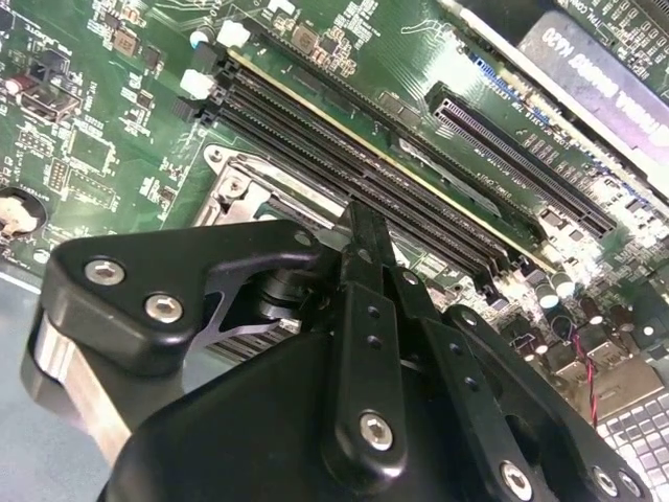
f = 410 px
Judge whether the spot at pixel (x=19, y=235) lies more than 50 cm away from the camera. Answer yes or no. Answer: No.
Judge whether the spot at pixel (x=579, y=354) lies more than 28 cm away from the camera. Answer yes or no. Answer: No.
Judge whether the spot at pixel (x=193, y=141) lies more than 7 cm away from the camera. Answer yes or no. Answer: Yes.
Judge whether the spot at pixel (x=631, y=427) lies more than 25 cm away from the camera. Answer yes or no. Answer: No.
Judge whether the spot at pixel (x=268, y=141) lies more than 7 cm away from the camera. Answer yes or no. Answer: Yes.
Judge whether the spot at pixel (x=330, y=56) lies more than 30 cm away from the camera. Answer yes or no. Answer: No.
